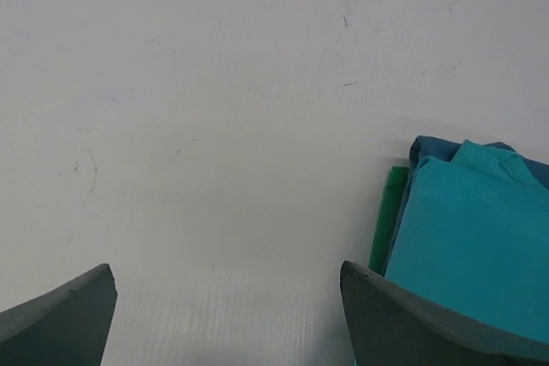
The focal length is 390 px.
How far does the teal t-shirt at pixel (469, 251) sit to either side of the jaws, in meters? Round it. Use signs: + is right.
+0.14
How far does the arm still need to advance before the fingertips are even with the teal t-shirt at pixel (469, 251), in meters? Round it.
0.05
